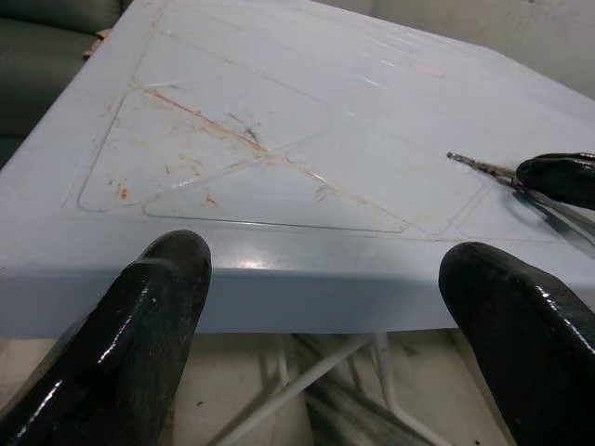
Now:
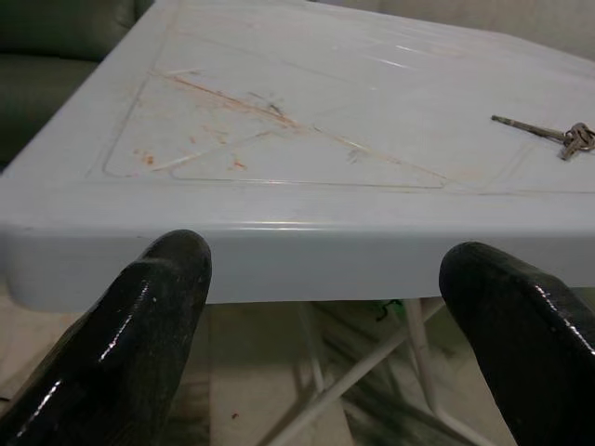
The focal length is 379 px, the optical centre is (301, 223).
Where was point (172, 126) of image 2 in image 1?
[148, 153]
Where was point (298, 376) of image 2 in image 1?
[264, 367]
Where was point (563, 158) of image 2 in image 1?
[514, 201]
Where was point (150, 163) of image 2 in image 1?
[123, 196]
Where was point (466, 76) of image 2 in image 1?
[442, 101]
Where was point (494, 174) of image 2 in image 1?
[450, 217]
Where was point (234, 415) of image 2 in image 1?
[199, 403]
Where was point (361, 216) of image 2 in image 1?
[319, 263]
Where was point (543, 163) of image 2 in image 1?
[497, 207]
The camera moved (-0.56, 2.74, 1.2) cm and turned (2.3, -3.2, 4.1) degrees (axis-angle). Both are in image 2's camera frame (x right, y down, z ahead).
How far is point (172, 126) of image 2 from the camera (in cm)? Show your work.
Same point in image 1: (148, 153)
Lens distortion: small
Corrected for the turn = (148, 153) rotated by (-2.3, 3.2, -4.1) degrees = (169, 180)
Shift in y = 180 - 126 = 54 px
Pixels from centre = 180 - 223 = -43 px
Depth = (focal length * move down - pixels from centre * move ahead) / shift = (379 * 2.74 - (-43) * 1.2) / 54 = (1038.46 - (-51.6)) / 54 = 1090.06 / 54 = 20.2 cm
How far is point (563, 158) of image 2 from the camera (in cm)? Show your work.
Same point in image 1: (514, 201)
Lens distortion: small
Corrected for the turn = (514, 201) rotated by (-2.3, 3.2, -4.1) degrees = (541, 199)
Shift in y = 199 - 158 = 41 px
Pixels from centre = 199 - 223 = -24 px
Depth = (focal length * move down - pixels from centre * move ahead) / shift = (379 * 2.74 - (-24) * 1.2) / 41 = (1038.46 - (-28.8)) / 41 = 1067.26 / 41 = 26.0 cm
